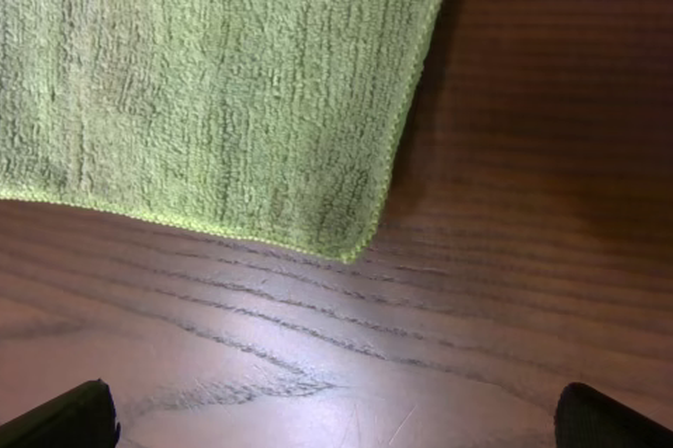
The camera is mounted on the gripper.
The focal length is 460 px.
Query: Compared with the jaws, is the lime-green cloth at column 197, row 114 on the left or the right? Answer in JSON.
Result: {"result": "left"}
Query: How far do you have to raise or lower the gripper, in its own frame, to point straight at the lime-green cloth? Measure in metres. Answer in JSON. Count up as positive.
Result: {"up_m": 0.048}
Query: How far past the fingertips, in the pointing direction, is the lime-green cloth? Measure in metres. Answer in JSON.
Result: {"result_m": 0.096}
